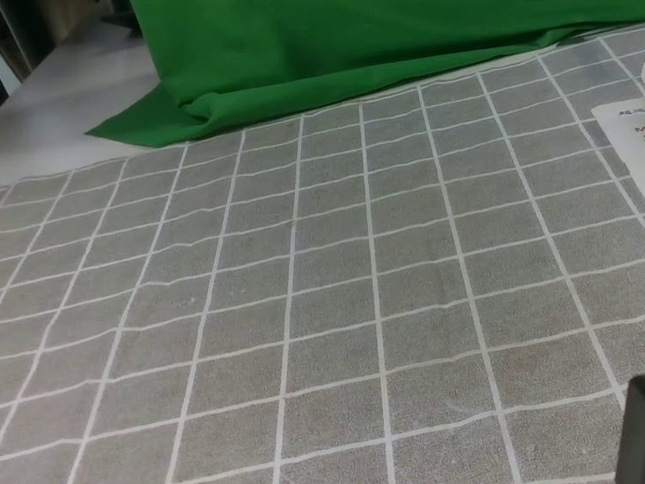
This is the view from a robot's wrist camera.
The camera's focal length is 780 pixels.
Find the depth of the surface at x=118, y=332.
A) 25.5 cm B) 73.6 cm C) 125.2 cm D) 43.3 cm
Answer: D
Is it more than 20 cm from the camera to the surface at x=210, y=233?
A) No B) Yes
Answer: B
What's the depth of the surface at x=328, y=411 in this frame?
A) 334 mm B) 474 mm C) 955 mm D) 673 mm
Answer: A
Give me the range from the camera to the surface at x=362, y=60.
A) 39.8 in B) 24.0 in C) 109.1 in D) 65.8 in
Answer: B
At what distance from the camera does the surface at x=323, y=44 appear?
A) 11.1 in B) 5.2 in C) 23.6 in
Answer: C
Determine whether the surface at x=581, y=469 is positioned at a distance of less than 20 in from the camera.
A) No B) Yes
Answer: B
